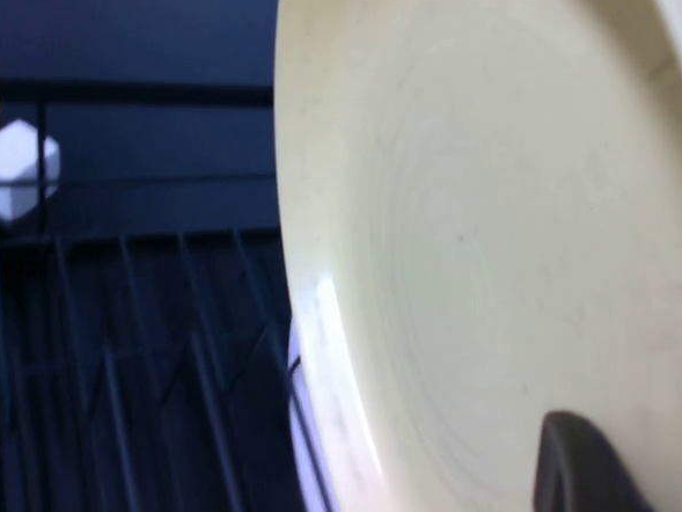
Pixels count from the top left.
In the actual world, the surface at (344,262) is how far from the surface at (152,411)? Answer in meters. Roughly 0.141 meters in a straight line.
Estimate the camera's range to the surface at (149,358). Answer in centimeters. That's 31.2 centimeters.
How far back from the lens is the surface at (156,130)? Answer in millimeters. It's about 412 millimeters away.
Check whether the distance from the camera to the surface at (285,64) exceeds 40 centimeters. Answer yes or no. No.
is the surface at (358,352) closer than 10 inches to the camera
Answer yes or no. Yes.
